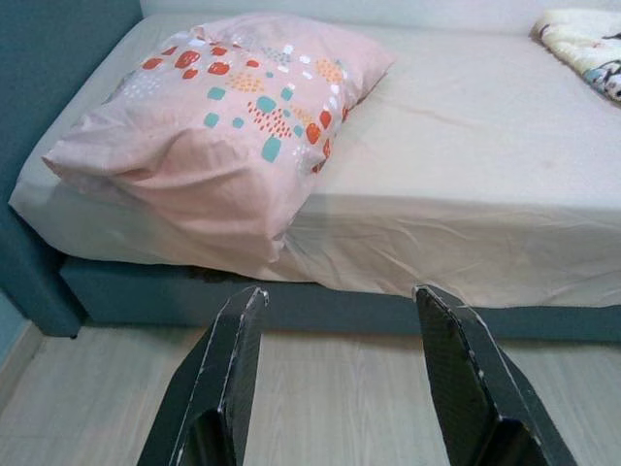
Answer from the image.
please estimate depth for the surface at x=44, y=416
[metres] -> 0.810
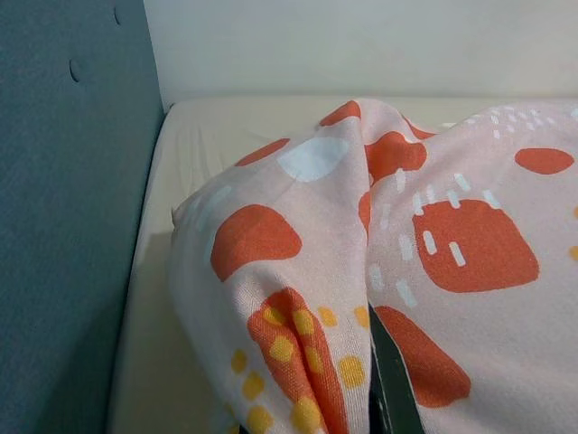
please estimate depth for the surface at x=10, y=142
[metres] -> 0.263
